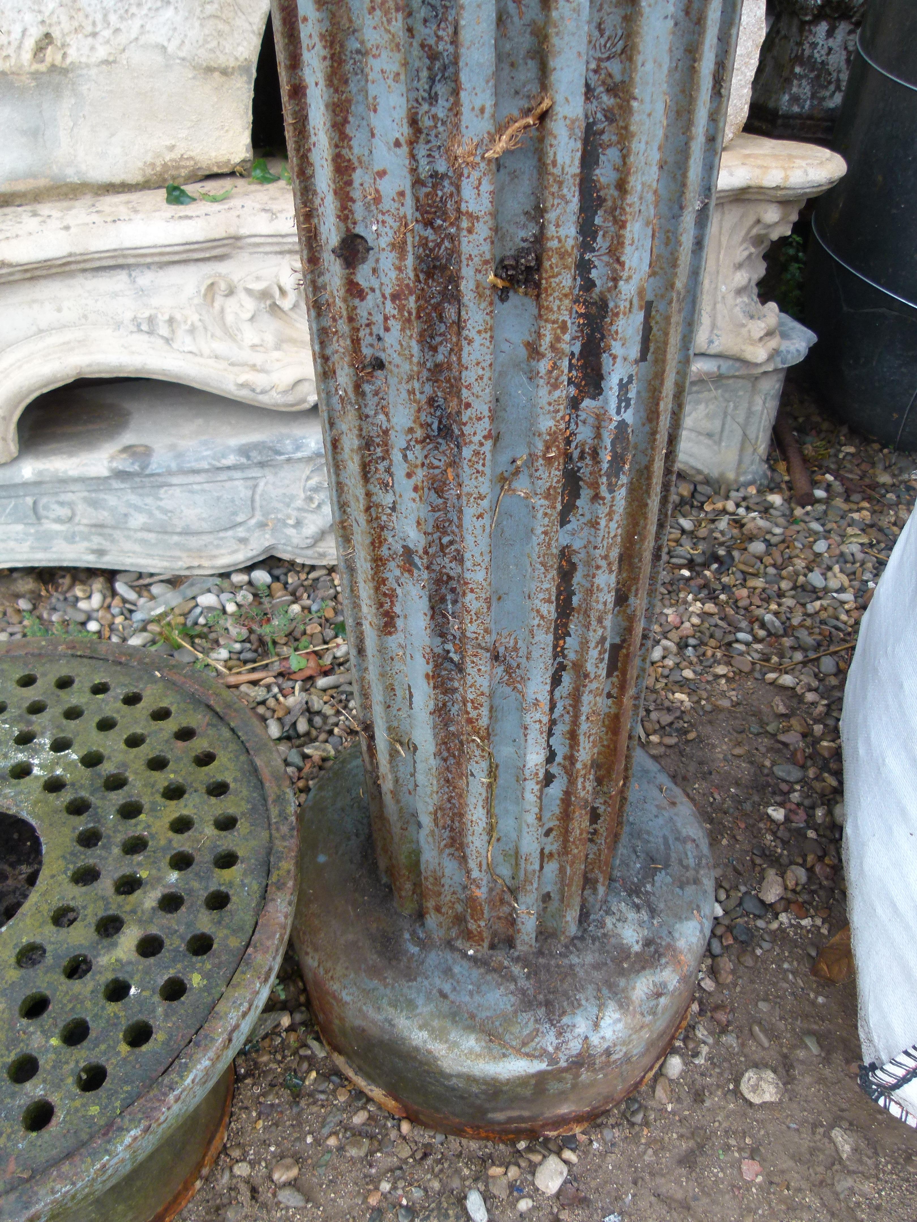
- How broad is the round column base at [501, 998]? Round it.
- 0.3 m
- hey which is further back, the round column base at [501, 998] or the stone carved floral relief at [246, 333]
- the stone carved floral relief
